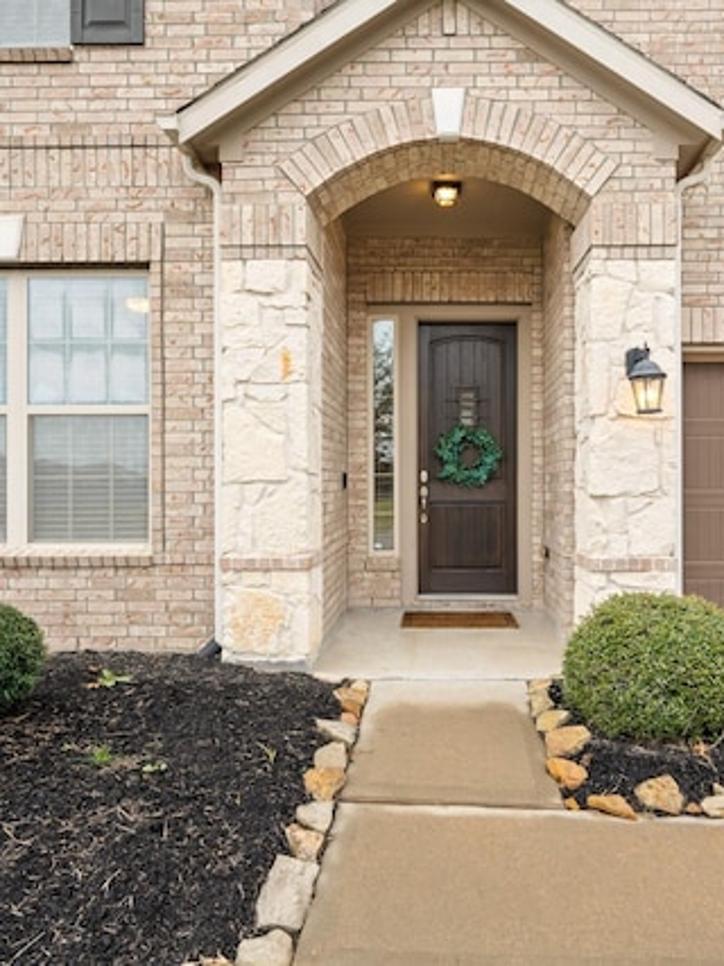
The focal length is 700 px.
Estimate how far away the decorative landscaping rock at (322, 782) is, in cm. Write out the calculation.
Endpoints: (304, 784), (343, 784)
Actual size ≈ 15.2 cm
Apparent size = 343 - 304 = 39 px
Depth = focal length · actual size / apparent size = 700 · 15.2 / 39 = 272.8 cm
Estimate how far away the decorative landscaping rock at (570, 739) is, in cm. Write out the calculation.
Endpoints: (544, 738), (591, 738)
Actual size ≈ 20.5 cm
Apparent size = 591 - 544 = 47 px
Depth = focal length · actual size / apparent size = 700 · 20.5 / 47 = 305.3 cm
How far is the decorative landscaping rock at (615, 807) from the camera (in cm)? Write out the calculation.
Endpoints: (585, 802), (637, 812)
Actual size ≈ 19.2 cm
Apparent size = √((637 - 585)² + (812 - 802)²) = 53 px
Depth = focal length · actual size / apparent size = 700 · 19.2 / 53 = 253.6 cm
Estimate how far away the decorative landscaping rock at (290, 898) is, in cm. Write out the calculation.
Endpoints: (285, 855), (267, 929)
Actual size ≈ 22.5 cm
Apparent size = √((285 - 267)² + (929 - 855)²) = 76 px
Depth = focal length · actual size / apparent size = 700 · 22.5 / 76 = 207.2 cm
